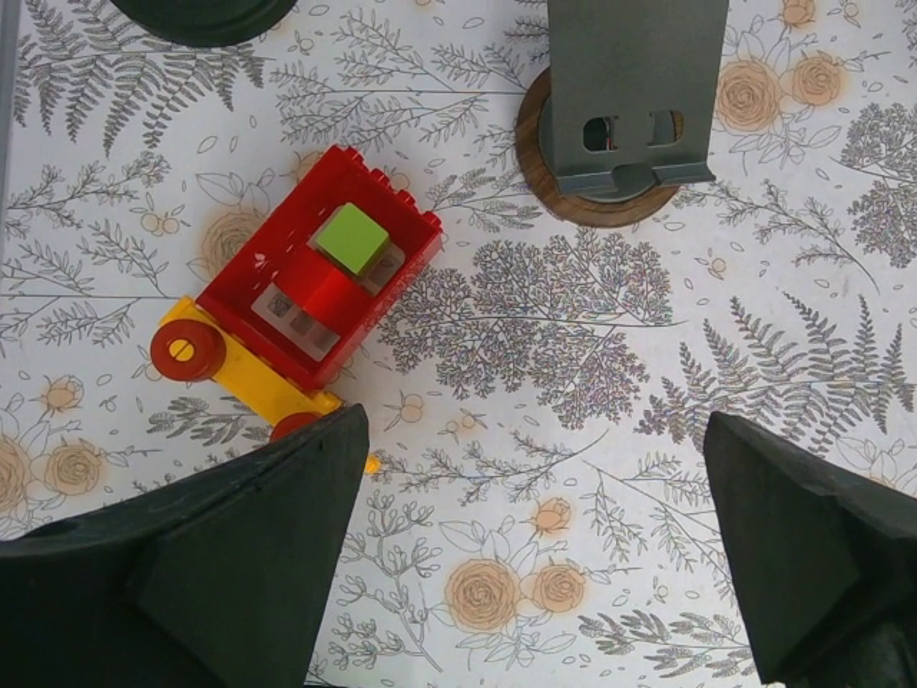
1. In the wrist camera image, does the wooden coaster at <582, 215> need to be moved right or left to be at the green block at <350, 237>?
Left.
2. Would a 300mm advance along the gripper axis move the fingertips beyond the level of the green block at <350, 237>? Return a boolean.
True
